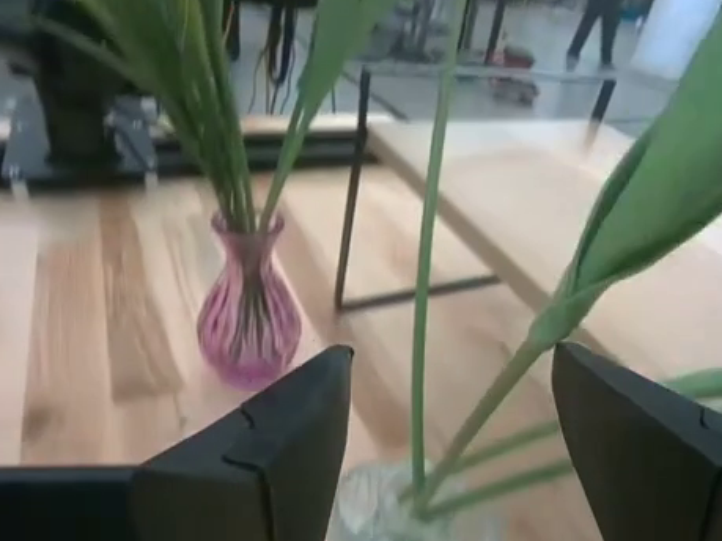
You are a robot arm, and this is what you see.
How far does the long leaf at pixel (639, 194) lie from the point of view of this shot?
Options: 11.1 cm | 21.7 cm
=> 11.1 cm
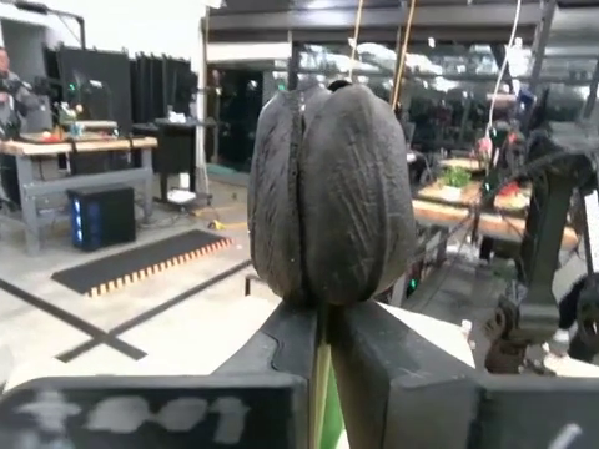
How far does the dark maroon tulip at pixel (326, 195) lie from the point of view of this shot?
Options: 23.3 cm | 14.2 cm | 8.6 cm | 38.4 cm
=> 8.6 cm
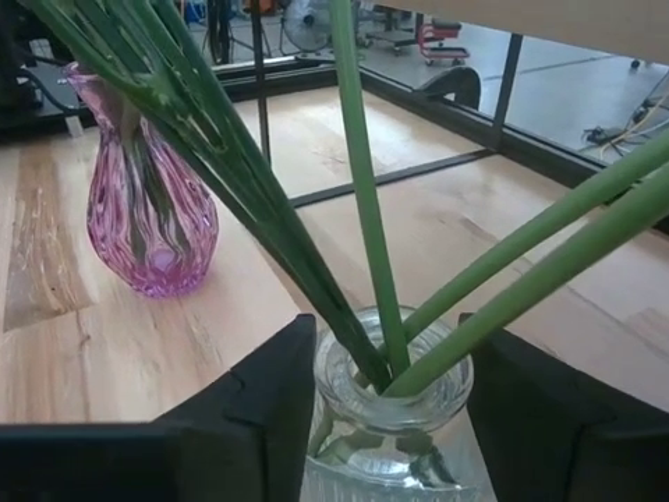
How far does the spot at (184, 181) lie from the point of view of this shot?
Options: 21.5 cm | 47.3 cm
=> 21.5 cm
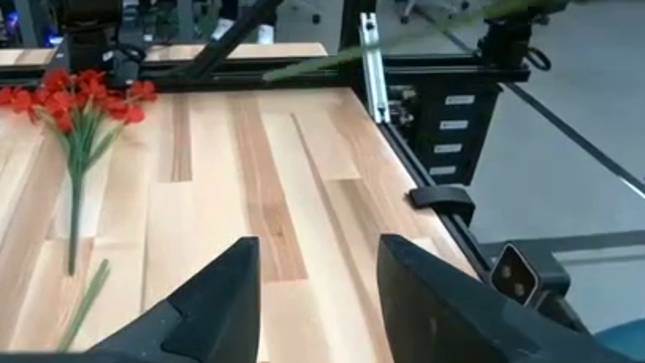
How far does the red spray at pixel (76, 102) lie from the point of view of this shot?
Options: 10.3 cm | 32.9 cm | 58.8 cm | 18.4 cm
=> 58.8 cm
